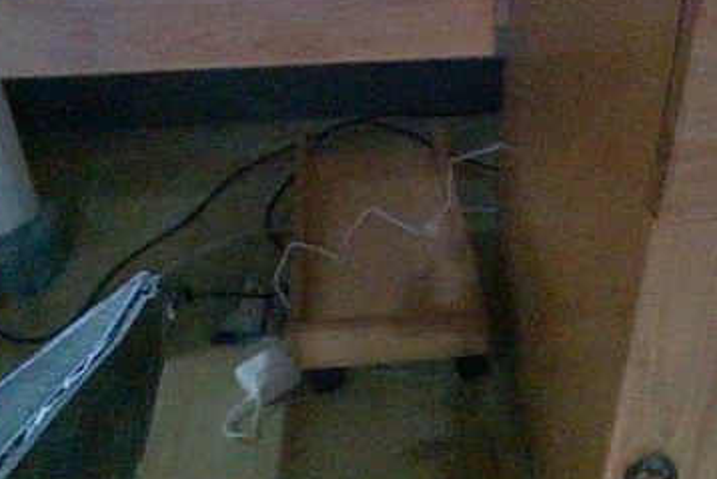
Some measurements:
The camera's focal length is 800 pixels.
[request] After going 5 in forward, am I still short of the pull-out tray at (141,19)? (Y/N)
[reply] Y
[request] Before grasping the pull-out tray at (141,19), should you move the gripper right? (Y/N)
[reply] N
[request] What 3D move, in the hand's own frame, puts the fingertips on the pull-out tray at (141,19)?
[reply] 5.3 in to the left, then 2.7 in down, then 10.2 in forward
